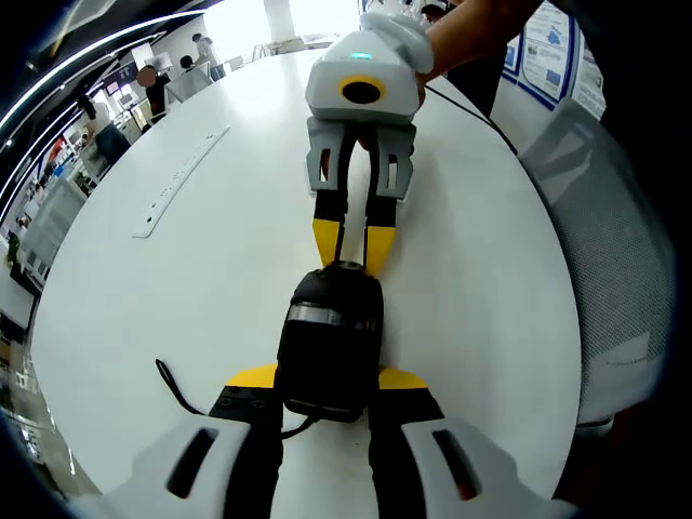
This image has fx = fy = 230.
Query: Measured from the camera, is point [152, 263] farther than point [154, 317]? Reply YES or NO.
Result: YES
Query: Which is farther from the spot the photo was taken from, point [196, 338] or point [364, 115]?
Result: point [196, 338]
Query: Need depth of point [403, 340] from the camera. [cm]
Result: 16.8
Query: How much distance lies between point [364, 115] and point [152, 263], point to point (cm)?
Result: 29.0
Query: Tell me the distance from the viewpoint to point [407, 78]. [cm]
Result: 10.7
